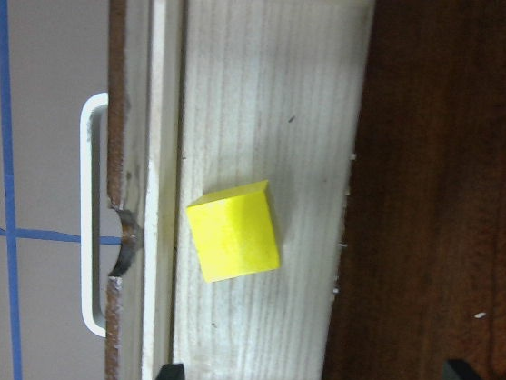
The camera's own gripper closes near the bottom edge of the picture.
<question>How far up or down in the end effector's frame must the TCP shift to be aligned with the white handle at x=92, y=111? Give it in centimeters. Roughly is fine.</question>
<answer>Up 11 cm.</answer>
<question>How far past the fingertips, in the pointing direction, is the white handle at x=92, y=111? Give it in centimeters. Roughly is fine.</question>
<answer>About 11 cm.</answer>
